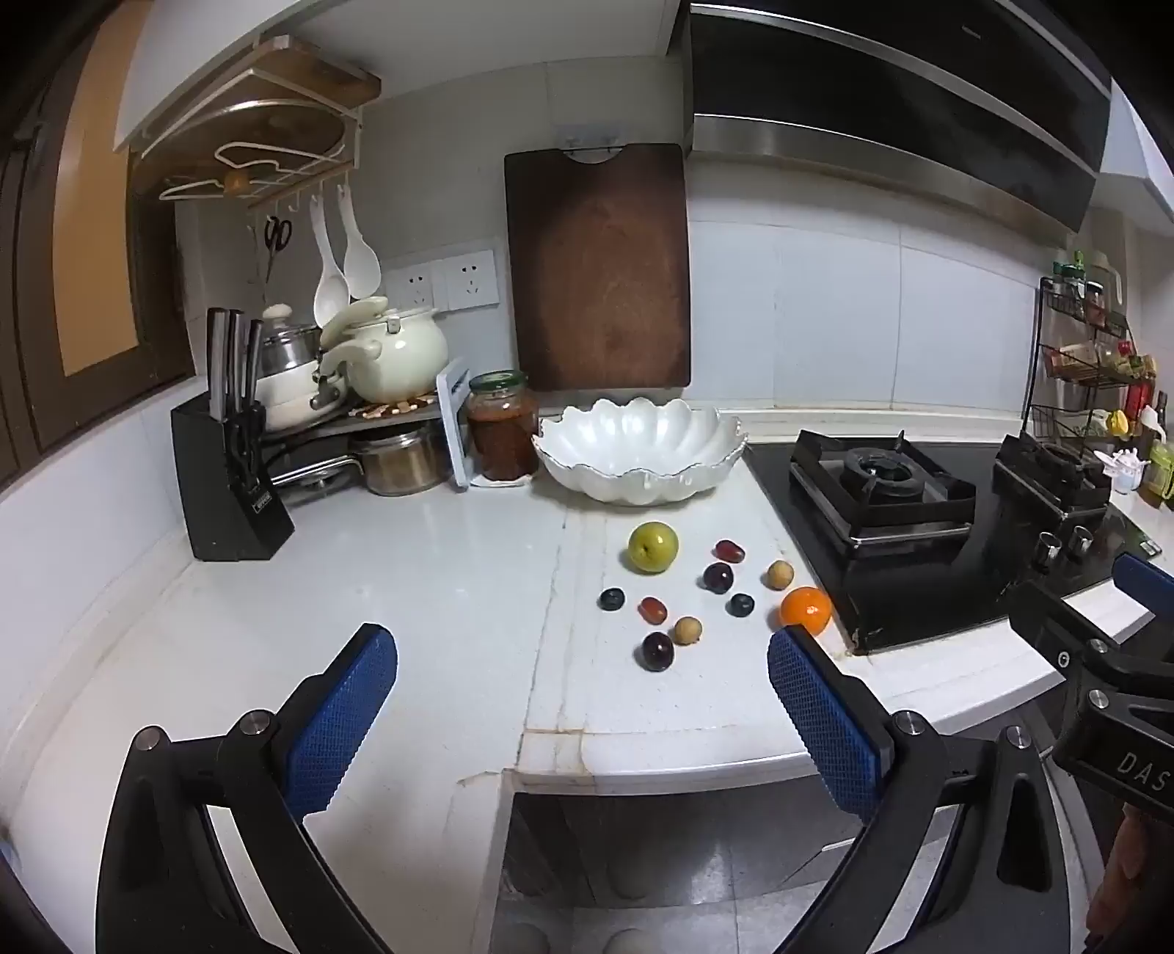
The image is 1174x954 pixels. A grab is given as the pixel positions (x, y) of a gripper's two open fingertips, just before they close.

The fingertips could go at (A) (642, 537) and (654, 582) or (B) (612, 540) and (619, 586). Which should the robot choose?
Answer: A

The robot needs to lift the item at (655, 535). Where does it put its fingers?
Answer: [[616, 567], [689, 546]]

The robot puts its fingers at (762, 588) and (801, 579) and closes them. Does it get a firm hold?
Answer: Yes

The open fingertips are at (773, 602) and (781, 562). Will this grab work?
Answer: Yes

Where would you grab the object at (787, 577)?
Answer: [[756, 584], [798, 573]]

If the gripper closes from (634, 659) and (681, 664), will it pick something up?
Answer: Yes

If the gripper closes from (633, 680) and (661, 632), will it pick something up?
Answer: Yes

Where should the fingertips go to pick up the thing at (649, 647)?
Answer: [[630, 657], [686, 658]]

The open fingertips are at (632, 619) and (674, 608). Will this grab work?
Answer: Yes

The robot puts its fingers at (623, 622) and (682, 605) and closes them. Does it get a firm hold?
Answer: Yes

